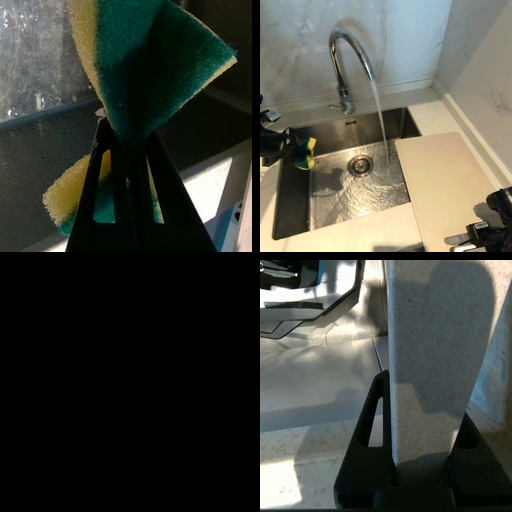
Which is farther from the spot the photo was taken from, the point at <234, 156> or the point at <153, 118>? Answer in a sentence. The point at <234, 156> is more distant.
Is the point at <233, 127> out past 300 millimeters from the camera? Reply YES or NO. YES
Out of the point at <244, 39> and the sponge at <145, 61>, which is closer in? Answer in a sentence. The sponge at <145, 61> is the nearer one.
i need the depth for the point at <53, 173>
Answer in mm. Tell me briefly. Looks like 364 millimeters.
Distance, the sponge at <145, 61> to the point at <234, 156>? Answer in mm. Tell me briefly. Roughly 338 millimeters.
I'd like to know the distance between the point at <153, 118> and the point at <244, 39>. Answer in mm. Tell me briefly. Roughly 433 millimeters in a straight line.
How far off is the point at <130, 134> from whoever took this picture? Answer in mm. Answer in a sentence. I'd say 104 millimeters.
